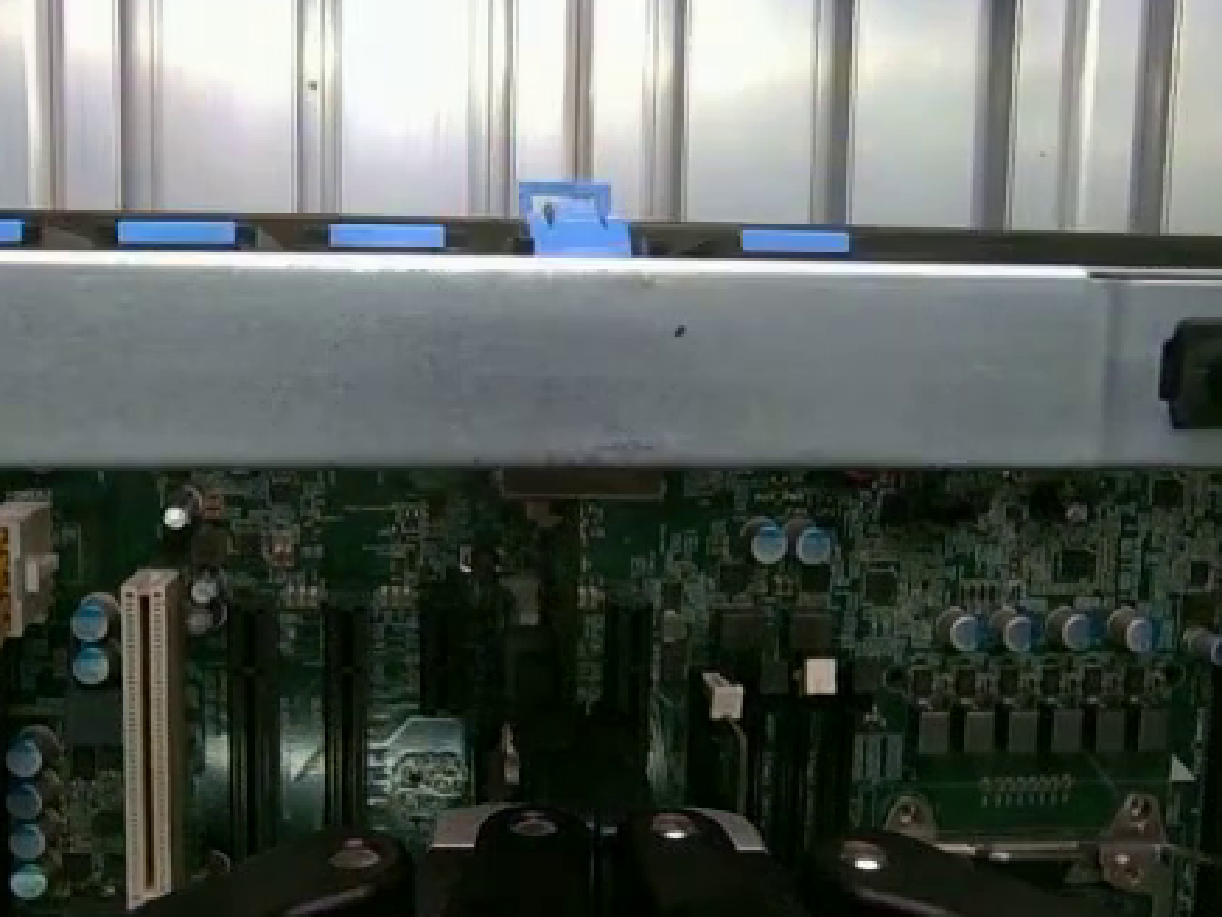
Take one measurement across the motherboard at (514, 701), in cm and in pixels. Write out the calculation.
Actual size ≈ 27.4 cm
Opposite edges: (7, 701), (1209, 701)
Apparent size = 1209 - 7 = 1202 px
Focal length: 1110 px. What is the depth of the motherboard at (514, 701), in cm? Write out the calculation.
Distance = focal length × actual size / apparent size = 1110 × 27.4 / 1202 = 25.3 cm
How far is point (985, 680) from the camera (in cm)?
25.2
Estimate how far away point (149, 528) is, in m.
0.24
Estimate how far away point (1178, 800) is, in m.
0.26
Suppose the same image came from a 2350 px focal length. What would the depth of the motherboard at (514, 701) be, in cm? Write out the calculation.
Distance = focal length × actual size / apparent size = 2350 × 27.4 / 1202 = 53.6 cm
